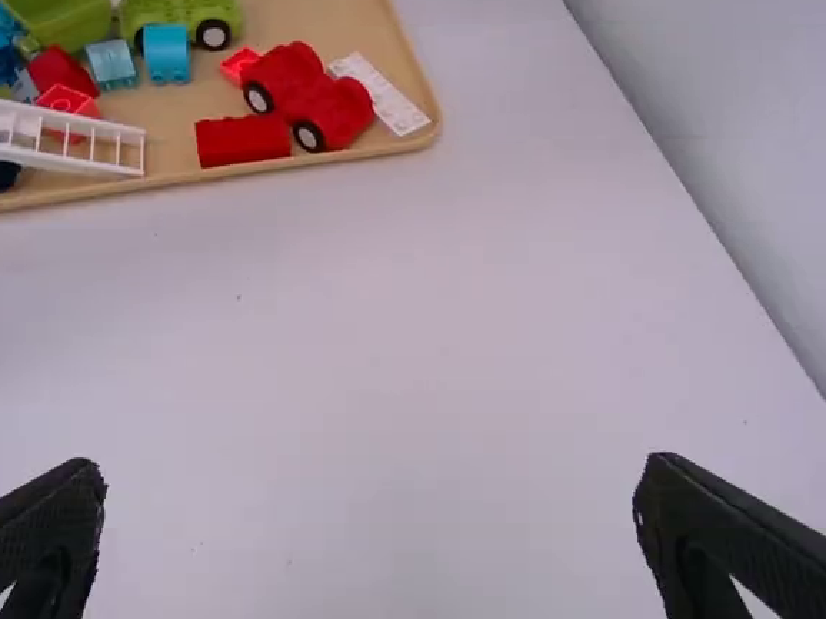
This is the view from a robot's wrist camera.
Query: If I flick the white ladder sideways toward whichever left-or-right border of the image is farthest, does it go right or left?
Result: right
Query: Which side of the white ladder would you tap to send it toward the middle of the picture, right or left?
Result: left
